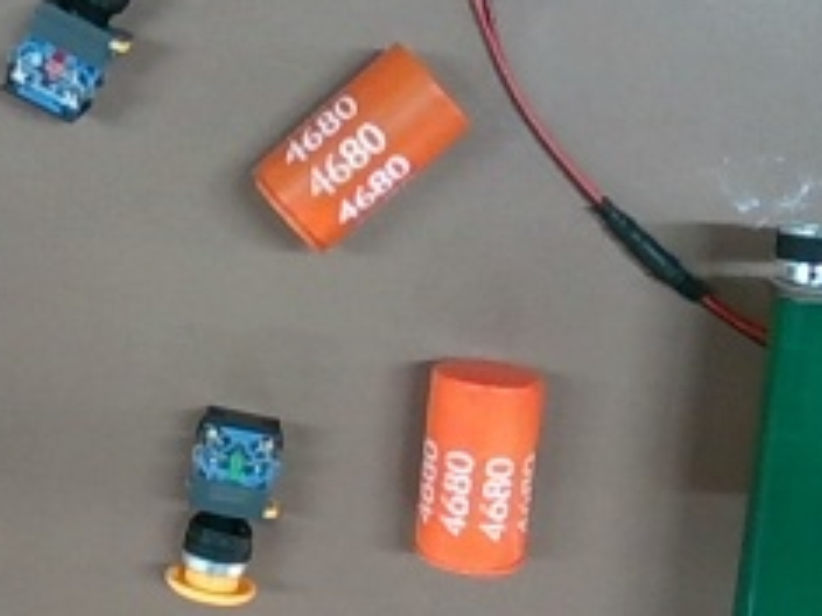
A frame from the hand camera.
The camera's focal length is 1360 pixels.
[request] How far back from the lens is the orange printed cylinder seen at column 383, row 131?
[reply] About 525 mm.
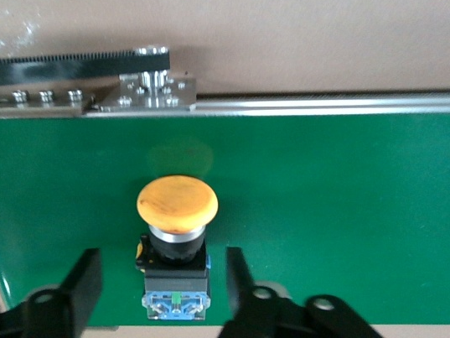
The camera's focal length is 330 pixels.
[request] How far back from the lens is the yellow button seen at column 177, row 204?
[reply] About 157 mm.
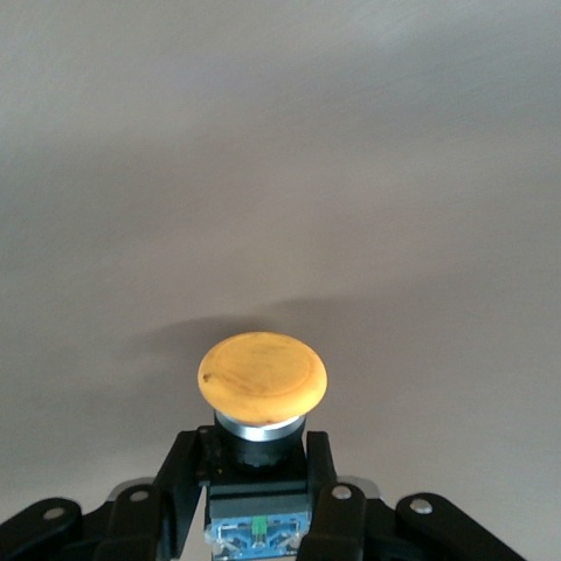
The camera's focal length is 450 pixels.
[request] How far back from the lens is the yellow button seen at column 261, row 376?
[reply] About 131 mm.
